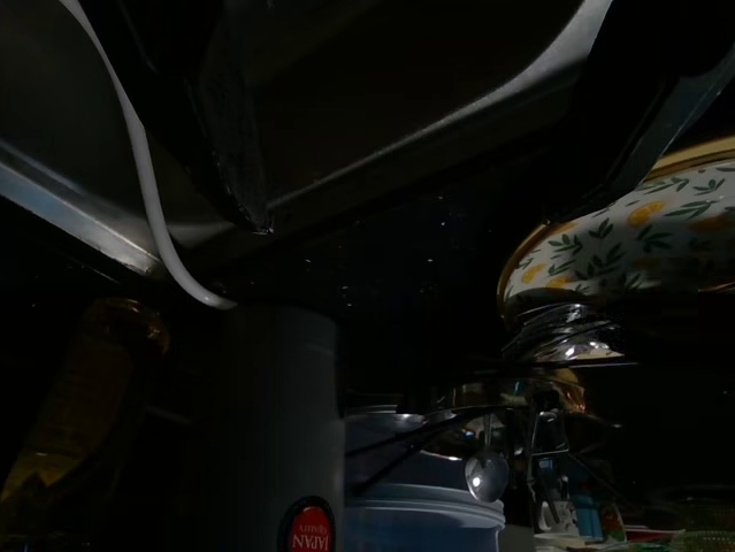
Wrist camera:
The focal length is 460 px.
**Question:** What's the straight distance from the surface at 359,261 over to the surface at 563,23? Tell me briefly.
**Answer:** The distance is about 7.0in.

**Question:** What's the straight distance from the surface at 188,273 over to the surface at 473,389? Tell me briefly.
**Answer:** The distance is about 9.2in.

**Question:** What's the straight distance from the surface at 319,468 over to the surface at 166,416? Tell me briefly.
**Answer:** The distance is about 5.7in.

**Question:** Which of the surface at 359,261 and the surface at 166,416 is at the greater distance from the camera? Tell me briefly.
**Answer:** The surface at 166,416.

